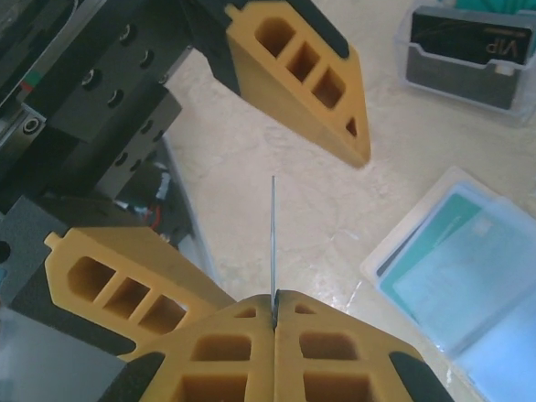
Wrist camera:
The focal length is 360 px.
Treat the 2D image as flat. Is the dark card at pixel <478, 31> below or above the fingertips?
above
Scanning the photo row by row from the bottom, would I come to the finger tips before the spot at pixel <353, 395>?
no
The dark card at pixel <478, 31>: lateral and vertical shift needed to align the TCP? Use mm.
right: 135, up: 53
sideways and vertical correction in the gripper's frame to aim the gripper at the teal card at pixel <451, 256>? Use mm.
right: 116, down: 82
